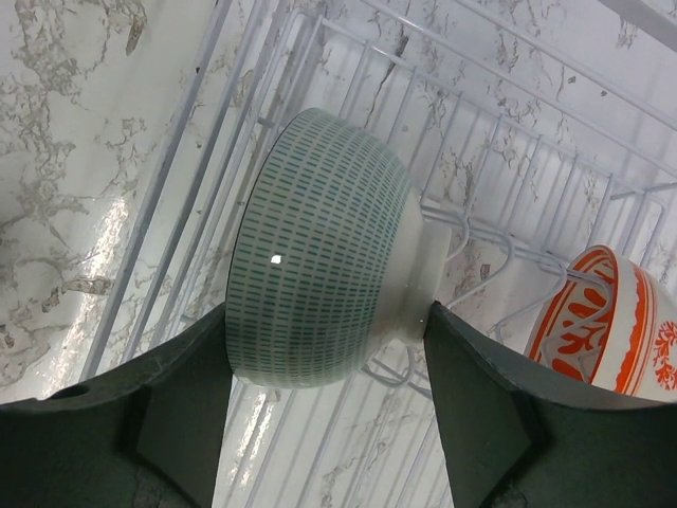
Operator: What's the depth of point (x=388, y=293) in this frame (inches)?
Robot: 5.2 inches.
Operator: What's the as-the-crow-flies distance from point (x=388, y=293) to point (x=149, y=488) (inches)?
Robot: 3.2 inches.
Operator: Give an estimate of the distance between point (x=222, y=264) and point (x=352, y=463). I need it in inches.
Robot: 6.1 inches.
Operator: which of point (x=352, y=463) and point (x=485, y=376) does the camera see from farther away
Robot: Point (x=352, y=463).
